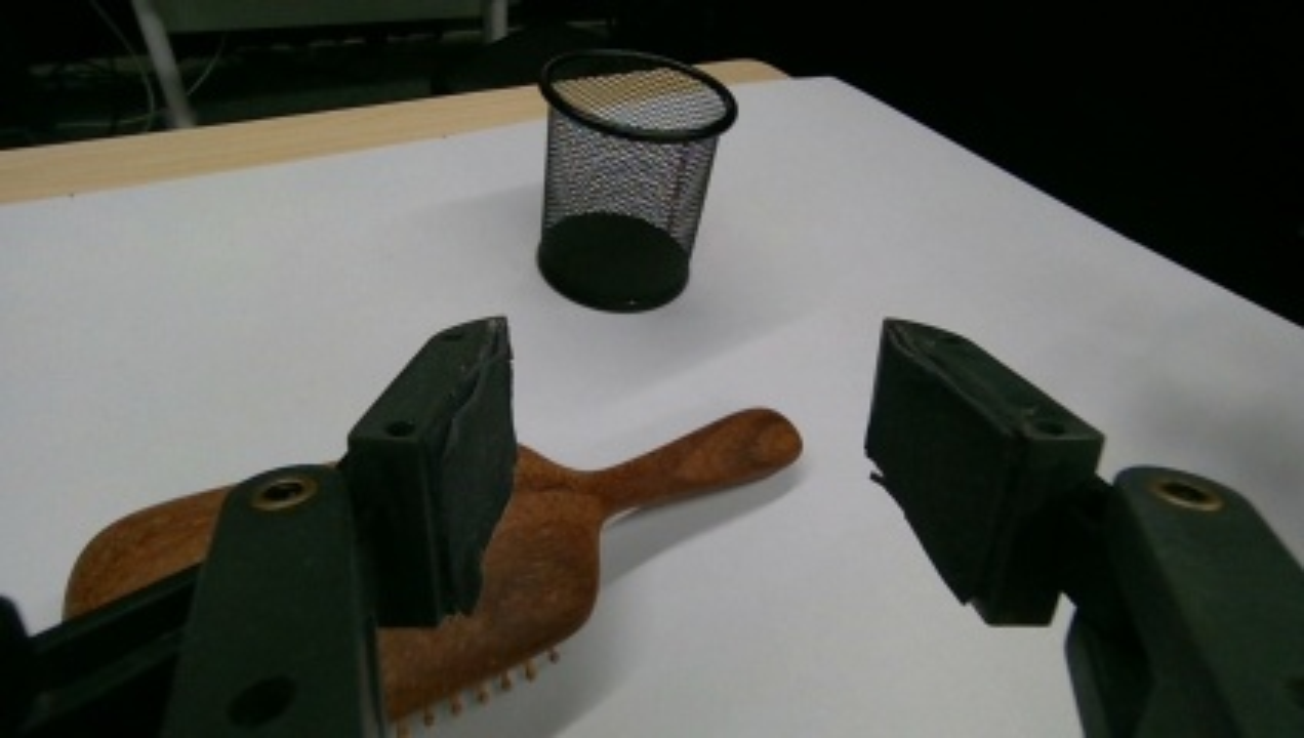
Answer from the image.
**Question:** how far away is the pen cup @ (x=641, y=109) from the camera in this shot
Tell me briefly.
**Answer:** Looking through the camera, the pen cup @ (x=641, y=109) is about 33.9 cm away.

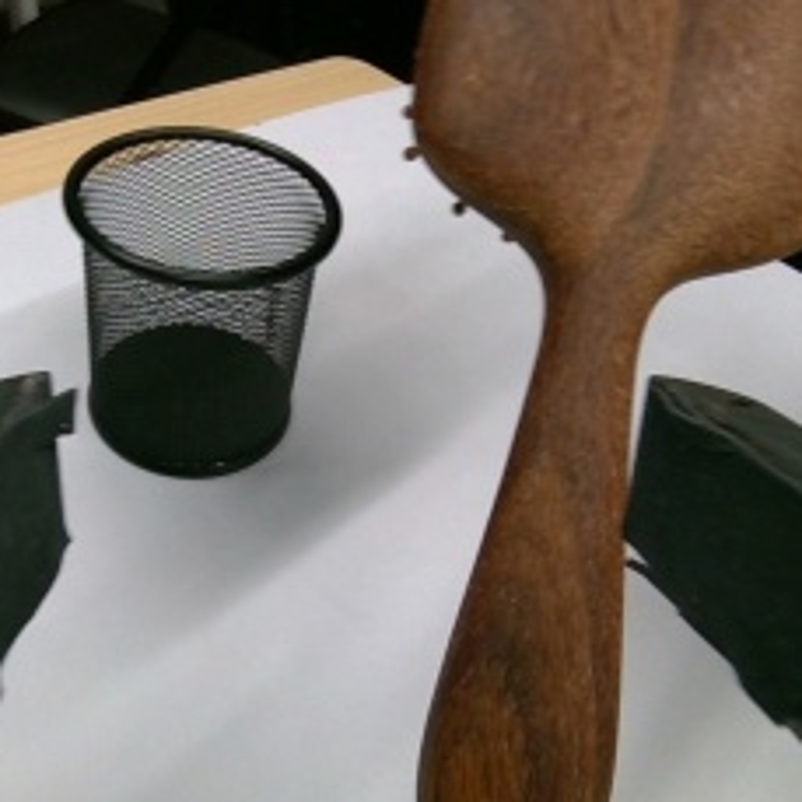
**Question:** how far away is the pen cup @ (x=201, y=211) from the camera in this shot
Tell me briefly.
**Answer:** Looking through the camera, the pen cup @ (x=201, y=211) is about 28.9 cm away.

